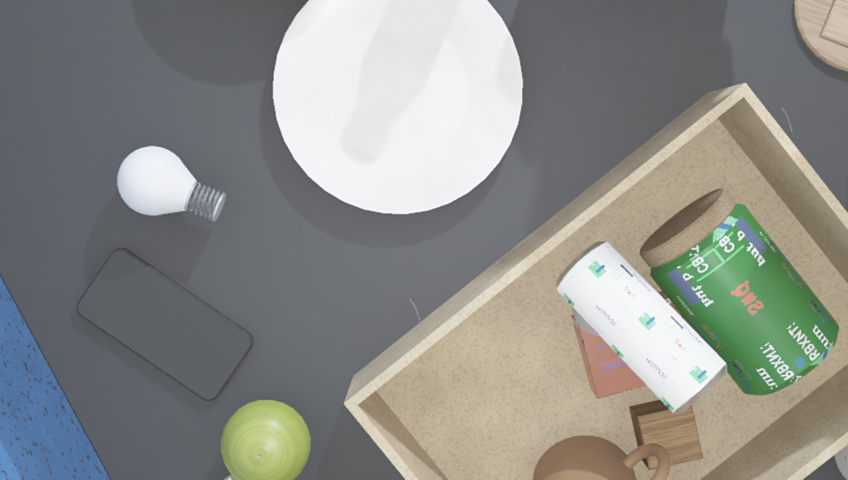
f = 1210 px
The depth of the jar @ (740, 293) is 89.4 cm.
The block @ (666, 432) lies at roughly 97.7 cm from the camera.
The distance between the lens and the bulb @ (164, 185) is 96.2 cm.
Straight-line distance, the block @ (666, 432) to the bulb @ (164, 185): 44.9 cm.
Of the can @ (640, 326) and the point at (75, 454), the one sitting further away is the point at (75, 454).
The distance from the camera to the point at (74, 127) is 101.1 cm.
